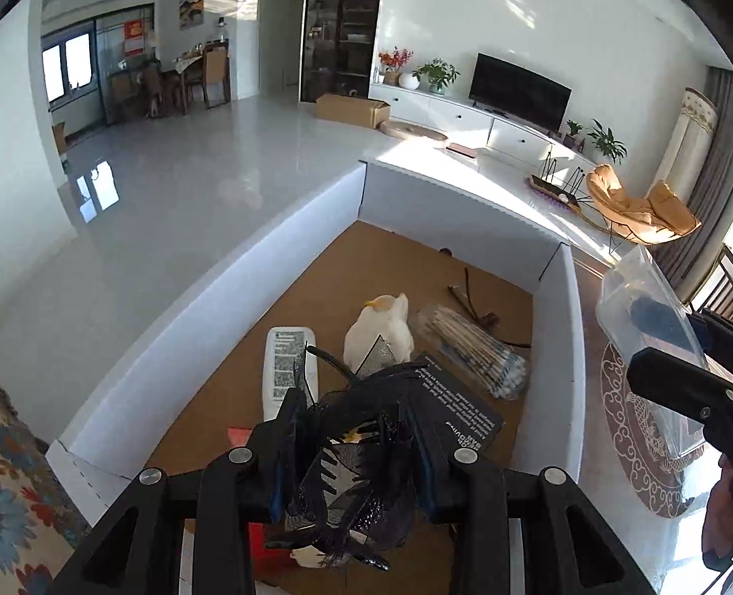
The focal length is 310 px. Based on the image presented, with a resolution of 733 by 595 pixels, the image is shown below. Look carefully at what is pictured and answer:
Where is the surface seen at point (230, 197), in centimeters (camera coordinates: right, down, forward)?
(-76.0, -57.9, 156.5)

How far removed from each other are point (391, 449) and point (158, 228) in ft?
5.606

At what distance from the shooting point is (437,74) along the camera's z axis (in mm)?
2248

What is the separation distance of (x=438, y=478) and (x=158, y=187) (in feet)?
7.349

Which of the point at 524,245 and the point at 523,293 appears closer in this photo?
the point at 524,245

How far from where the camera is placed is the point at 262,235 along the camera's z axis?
0.891ft

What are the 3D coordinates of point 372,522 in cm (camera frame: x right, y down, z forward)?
(0.3, 7.9, 8.7)

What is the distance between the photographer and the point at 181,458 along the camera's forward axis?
0.205 m

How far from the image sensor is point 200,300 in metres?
0.217

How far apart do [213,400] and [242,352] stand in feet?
0.194

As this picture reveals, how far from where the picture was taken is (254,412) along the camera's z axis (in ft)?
0.819

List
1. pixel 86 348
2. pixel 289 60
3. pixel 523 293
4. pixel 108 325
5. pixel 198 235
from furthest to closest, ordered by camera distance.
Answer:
pixel 289 60
pixel 198 235
pixel 108 325
pixel 86 348
pixel 523 293

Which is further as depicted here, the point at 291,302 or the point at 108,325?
the point at 108,325

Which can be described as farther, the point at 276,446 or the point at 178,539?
the point at 276,446

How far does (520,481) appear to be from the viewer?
6.9 cm

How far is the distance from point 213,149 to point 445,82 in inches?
83.88

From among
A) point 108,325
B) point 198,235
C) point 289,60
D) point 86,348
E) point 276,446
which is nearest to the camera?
point 276,446

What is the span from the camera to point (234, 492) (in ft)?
0.190

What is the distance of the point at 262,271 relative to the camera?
28.8 centimetres

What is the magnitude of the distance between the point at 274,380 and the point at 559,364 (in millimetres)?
270

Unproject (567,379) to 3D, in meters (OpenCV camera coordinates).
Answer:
(0.175, 0.067, 0.220)

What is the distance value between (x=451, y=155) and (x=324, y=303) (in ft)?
7.905

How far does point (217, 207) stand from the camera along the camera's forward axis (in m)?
1.495
